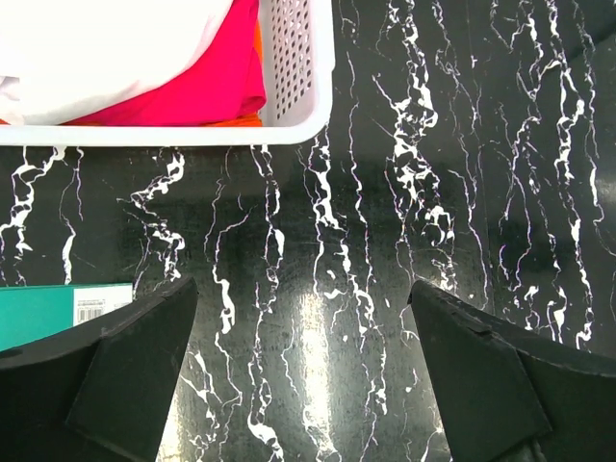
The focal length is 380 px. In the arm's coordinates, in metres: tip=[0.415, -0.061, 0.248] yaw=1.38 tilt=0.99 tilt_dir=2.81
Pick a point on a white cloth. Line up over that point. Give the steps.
White cloth: pixel (78, 57)
Where the gripper would land: (257, 278)
Gap right in the picture ~ -0.146 m
Gap up in the picture ~ 0.167 m
Picture right, in the arm's axes = (cos(yaw), sin(yaw)) = (cos(1.38), sin(1.38)) = (0.190, 0.982)
Picture up, in the arm's axes = (-sin(yaw), cos(yaw)) = (-0.982, 0.190)
Move = gap right * picture right + gap up * picture up = -0.146 * (0.190, 0.982) + 0.167 * (-0.982, 0.190) = (-0.192, -0.112) m
Goal = tip + move = (0.415, -0.061) + (-0.192, -0.112) = (0.223, -0.173) m
Distance to move = sqrt((-0.192)**2 + (-0.112)**2) = 0.222 m
Lined up to begin with (within 0.02 m)? 0.222 >= 0.02, so no
